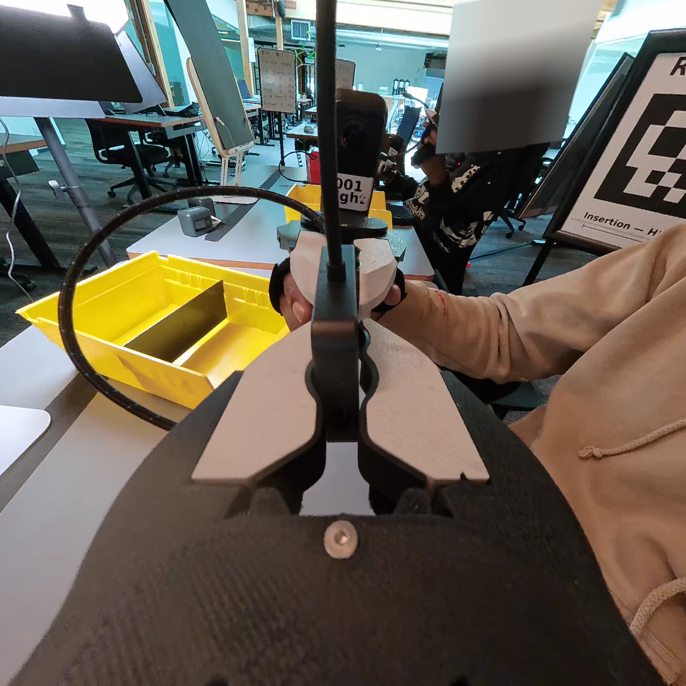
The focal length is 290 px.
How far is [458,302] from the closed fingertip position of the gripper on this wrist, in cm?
31.6

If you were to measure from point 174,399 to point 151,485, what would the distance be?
0.370 m

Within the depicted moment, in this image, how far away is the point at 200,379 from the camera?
0.306 meters

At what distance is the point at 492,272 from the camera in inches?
95.58

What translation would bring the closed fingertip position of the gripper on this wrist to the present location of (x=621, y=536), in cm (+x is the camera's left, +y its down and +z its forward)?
(-25.8, 18.8, 12.1)

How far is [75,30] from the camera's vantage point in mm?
317

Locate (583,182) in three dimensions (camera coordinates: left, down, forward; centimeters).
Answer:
(-45.7, -30.6, 54.8)

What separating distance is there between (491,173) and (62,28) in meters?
0.929

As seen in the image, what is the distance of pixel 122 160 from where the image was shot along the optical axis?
9.098ft

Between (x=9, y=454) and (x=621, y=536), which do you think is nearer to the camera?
(x=621, y=536)

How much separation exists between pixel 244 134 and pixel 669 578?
138.9 cm

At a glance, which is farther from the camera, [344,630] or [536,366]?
[536,366]

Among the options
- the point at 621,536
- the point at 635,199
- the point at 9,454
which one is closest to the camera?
the point at 621,536

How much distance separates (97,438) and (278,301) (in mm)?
311

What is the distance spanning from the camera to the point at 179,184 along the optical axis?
3655 millimetres

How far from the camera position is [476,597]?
4.3 centimetres

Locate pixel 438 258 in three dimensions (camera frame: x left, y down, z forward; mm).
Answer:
(-342, -304, 1031)

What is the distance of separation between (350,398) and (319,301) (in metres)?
0.032

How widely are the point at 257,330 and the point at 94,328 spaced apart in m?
0.239

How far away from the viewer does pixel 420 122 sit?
2.824 m

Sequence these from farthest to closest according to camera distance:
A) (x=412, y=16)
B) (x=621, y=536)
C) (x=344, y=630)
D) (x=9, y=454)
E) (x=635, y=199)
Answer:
(x=412, y=16) > (x=635, y=199) > (x=9, y=454) > (x=621, y=536) > (x=344, y=630)

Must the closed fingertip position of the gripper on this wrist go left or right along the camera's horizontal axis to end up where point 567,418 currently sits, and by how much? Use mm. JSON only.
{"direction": "right", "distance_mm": 260}

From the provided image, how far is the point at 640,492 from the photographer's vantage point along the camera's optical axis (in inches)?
10.39

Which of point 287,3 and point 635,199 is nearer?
point 635,199

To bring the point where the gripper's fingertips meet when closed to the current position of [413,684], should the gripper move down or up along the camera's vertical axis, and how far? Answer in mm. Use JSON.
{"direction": "down", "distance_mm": 52}

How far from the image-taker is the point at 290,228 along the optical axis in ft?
0.702

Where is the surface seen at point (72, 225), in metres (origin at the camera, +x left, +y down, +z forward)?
(2.381, -1.032, 2.532)
